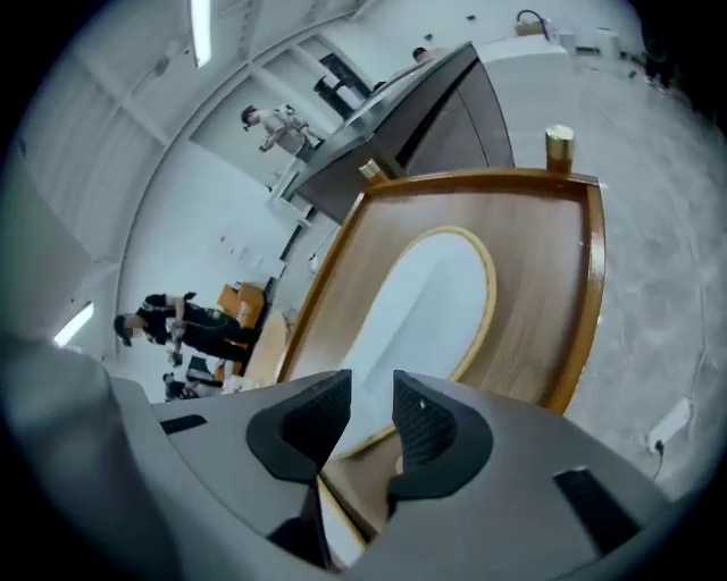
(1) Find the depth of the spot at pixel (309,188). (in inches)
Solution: 16.9 inches
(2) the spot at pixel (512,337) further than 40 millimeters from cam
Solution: Yes
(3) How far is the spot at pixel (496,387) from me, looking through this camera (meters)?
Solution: 0.090 meters
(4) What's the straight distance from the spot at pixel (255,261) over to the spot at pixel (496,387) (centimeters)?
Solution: 299.5 centimeters
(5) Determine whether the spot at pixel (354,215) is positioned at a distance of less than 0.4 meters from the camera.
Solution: Yes
